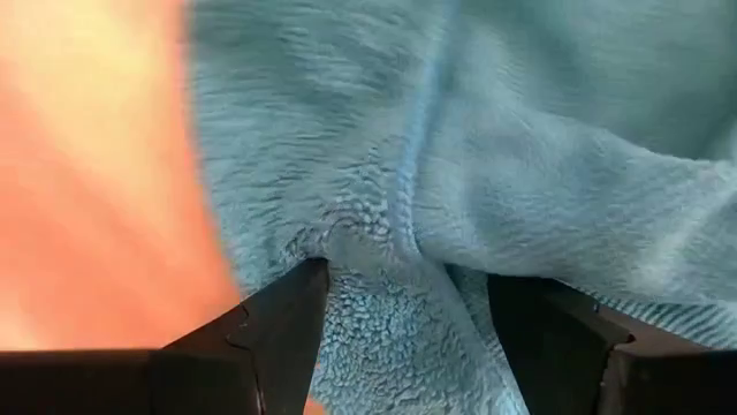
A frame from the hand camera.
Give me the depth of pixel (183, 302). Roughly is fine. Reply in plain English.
Maybe 11 centimeters.
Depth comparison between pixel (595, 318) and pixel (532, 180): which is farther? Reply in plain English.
Looks like pixel (532, 180).
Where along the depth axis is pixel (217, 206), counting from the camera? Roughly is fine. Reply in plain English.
Its depth is about 11 centimeters.
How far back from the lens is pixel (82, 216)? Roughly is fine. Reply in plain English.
Roughly 11 centimeters from the viewpoint.
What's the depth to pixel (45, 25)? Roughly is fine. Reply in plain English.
It's 11 centimeters away.
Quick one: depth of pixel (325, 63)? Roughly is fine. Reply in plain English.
I'd say 10 centimeters.
